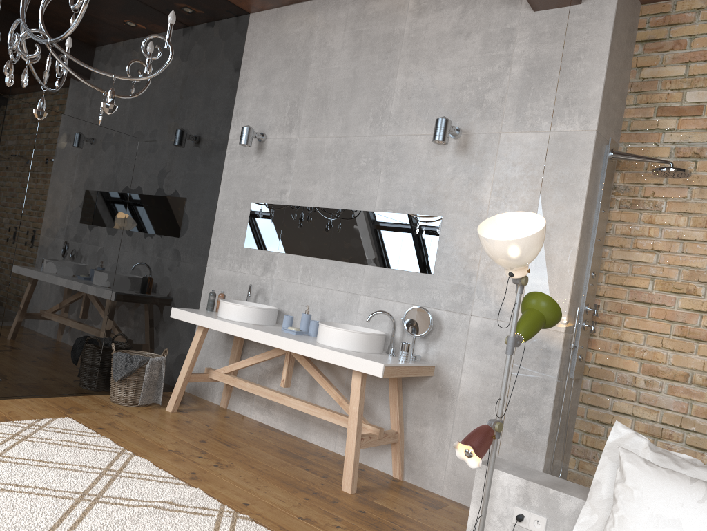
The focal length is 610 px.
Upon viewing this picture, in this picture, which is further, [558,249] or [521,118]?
[521,118]

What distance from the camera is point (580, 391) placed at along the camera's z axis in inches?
105

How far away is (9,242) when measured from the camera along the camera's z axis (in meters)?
4.09

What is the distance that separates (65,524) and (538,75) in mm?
3359

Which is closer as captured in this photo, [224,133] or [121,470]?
[121,470]

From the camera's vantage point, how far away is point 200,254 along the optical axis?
17.4ft

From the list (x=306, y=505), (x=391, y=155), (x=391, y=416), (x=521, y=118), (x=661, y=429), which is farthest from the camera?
(x=391, y=155)

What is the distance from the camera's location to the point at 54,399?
4.39 meters

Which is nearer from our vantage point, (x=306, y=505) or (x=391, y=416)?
(x=306, y=505)

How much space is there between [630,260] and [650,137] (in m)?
0.53

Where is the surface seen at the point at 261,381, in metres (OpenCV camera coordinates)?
(-0.72, 0.90, 4.76)

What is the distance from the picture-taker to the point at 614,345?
2598 millimetres

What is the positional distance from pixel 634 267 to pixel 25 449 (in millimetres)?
3187

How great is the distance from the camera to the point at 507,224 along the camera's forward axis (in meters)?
2.51

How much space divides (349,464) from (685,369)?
1868mm

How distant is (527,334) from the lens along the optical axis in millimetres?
2534

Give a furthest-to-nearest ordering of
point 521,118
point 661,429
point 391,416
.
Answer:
point 391,416 > point 521,118 > point 661,429

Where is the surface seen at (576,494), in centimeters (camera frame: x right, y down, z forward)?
(89, 92, 246)

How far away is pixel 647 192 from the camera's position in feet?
8.50

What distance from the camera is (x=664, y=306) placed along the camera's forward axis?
2.50 m

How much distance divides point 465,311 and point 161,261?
2.60 metres

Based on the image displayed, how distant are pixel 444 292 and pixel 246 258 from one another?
1899 mm

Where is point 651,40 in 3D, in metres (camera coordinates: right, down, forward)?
(1.29, -0.97, 2.65)
